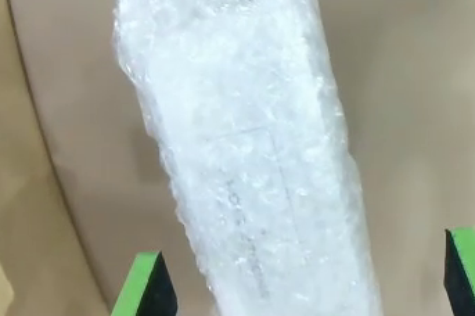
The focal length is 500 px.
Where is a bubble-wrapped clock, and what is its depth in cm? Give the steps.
Location: (247, 214)
Edge pixels: (170, 180), (347, 139)
Span in the image = sqrt((347 - 170)^2 + (180 - 139)^2) = 182 px
Real span ≈ 5.6 cm
Distance from the camera = focal length * real span / span in the image = 500 * 5.6 / 182 = 15.4 cm
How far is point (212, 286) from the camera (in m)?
0.158
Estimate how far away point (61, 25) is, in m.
0.215
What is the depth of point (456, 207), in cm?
23.6
